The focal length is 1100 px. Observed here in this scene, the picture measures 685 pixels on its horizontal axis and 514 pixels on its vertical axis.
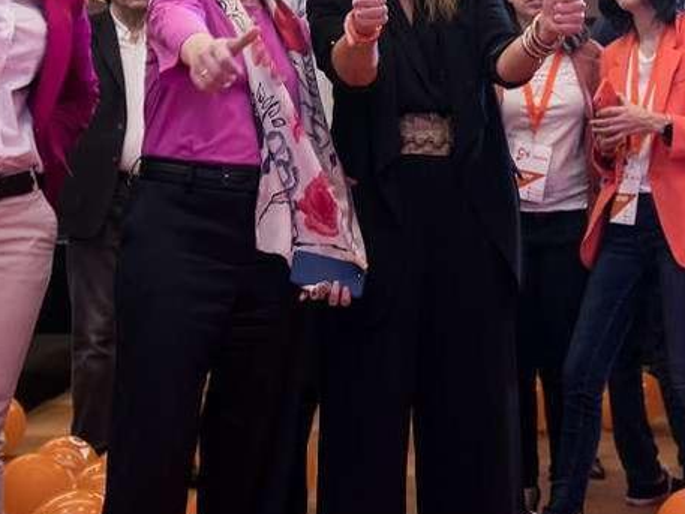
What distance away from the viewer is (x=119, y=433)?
1727 mm

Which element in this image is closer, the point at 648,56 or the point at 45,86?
the point at 45,86

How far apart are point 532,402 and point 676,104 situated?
0.92 m

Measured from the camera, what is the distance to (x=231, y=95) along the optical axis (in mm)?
1723

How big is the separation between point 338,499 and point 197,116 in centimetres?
73

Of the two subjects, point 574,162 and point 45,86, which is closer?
point 45,86

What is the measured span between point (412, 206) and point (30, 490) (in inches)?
51.2

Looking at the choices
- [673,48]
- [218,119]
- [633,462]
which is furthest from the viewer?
[633,462]

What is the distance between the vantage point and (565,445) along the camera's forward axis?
102 inches

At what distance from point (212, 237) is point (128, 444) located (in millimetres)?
346

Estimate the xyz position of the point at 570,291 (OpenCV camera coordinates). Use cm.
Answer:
(57, 9, 274)

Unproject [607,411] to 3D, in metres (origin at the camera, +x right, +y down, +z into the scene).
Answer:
(0.96, 0.56, 3.97)

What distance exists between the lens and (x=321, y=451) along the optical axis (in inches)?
78.5

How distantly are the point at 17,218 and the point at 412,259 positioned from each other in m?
0.66

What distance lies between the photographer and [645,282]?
8.44 feet

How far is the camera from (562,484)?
259 centimetres

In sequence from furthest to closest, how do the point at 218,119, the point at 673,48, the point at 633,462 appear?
the point at 633,462 → the point at 673,48 → the point at 218,119

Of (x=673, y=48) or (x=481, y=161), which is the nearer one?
(x=481, y=161)

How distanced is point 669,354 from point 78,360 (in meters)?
1.86

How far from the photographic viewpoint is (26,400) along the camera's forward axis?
15.4ft

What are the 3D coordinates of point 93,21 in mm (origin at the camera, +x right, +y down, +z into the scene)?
(-792, -750, 3481)

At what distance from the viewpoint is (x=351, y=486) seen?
1955mm

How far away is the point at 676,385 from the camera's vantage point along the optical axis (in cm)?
250
